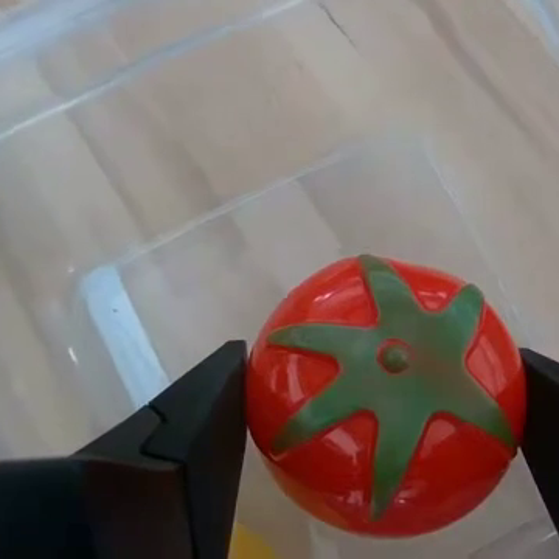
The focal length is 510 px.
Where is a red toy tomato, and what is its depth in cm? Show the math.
Pixel: (387, 385)
Endpoints: (249, 371), (522, 426)
Size in the image = √((522 − 249)² + (426 − 371)²) = 278 px
Actual size ≈ 4.9 cm
Distance from the camera = focal length × actual size ÷ size in the image = 510 × 4.9 ÷ 278 = 9.0 cm
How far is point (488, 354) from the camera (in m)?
0.088
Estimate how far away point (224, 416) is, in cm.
7.8
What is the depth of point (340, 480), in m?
0.082
